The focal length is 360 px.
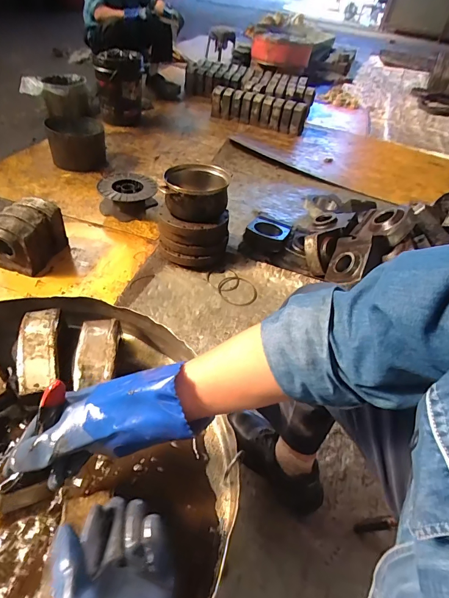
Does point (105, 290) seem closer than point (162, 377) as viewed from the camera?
No

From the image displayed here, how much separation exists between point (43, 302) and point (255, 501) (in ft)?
2.02

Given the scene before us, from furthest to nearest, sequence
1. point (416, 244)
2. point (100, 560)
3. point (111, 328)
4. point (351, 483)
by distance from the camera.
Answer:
point (416, 244) → point (351, 483) → point (111, 328) → point (100, 560)

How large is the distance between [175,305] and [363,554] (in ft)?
2.66

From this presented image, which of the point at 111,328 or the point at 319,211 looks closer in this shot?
the point at 111,328

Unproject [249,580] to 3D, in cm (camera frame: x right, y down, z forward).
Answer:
(4.9, 55.5, 69.5)

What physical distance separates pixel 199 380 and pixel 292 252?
114.4 cm

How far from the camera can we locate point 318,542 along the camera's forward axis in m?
0.76

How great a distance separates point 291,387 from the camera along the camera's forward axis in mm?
351

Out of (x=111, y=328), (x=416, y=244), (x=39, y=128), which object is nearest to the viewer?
(x=111, y=328)

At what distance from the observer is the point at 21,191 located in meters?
1.68

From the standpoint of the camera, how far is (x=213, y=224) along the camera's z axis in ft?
4.06

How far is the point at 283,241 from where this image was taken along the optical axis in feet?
4.78

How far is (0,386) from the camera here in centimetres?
52.8

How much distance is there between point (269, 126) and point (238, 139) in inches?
20.62

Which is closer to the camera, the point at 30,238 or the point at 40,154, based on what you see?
the point at 30,238

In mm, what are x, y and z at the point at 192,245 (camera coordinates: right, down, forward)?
(-115, -190, 1258)

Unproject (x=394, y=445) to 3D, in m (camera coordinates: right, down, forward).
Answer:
(0.232, 0.201, 0.494)

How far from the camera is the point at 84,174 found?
1805 millimetres

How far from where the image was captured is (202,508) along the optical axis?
49.5cm

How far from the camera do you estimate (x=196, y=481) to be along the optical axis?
51.9 centimetres

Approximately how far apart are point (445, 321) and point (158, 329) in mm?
459

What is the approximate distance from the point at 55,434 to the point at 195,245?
3.101 feet
